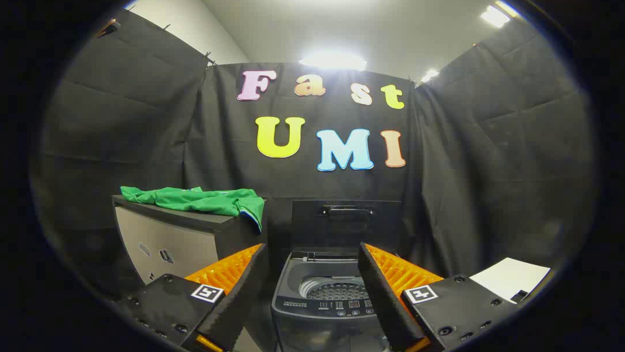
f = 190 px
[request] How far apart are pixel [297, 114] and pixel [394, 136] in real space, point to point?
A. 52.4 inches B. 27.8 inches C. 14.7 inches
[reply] B
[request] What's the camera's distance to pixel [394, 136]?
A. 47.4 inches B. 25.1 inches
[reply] A
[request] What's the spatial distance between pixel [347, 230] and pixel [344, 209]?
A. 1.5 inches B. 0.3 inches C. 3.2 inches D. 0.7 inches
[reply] C
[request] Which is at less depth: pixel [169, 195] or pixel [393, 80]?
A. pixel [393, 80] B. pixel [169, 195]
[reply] B
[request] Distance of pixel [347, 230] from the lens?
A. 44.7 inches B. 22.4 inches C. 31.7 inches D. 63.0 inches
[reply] B
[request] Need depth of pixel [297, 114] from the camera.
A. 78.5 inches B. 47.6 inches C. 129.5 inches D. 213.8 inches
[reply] B
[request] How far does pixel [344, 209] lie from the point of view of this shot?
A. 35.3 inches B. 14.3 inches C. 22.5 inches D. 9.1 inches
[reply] C
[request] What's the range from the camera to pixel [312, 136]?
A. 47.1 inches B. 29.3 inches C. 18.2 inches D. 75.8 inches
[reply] A
